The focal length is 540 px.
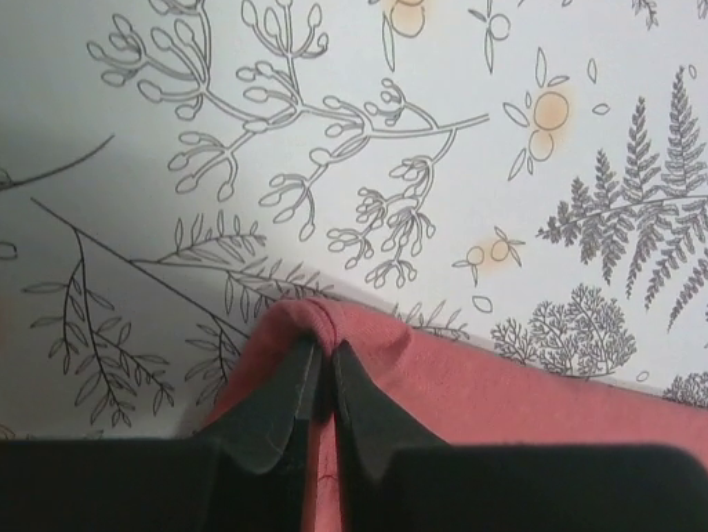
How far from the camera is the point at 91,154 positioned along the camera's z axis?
4.60 inches

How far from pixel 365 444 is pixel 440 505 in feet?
0.151

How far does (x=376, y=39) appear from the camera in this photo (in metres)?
0.136

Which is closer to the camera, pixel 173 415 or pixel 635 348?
pixel 173 415

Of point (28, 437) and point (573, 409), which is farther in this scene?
point (573, 409)

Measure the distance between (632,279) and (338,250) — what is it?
0.381ft

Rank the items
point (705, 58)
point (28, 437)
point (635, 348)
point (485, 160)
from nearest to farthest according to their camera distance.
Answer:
point (28, 437) → point (485, 160) → point (705, 58) → point (635, 348)

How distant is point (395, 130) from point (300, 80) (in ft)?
0.095

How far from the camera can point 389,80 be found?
5.52 inches

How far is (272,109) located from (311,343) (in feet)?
0.188

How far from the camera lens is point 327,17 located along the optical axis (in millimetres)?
130

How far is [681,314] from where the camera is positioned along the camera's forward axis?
21.4 centimetres

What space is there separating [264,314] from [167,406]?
3.5cm

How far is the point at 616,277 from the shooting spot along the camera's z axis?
0.194m

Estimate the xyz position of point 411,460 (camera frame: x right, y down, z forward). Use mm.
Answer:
(4, 12, 33)

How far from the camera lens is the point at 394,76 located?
0.461 ft

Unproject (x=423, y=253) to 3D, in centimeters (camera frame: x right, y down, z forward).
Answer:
(2.0, -0.4, 15.9)

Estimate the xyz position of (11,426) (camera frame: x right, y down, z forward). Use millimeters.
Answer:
(-83, 39, 125)

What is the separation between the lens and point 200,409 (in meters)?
0.143

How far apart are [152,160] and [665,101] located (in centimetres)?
16.1

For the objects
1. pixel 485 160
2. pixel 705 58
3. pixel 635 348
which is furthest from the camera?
pixel 635 348

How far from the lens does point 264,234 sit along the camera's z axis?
13.8cm

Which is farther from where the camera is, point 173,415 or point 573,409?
point 573,409
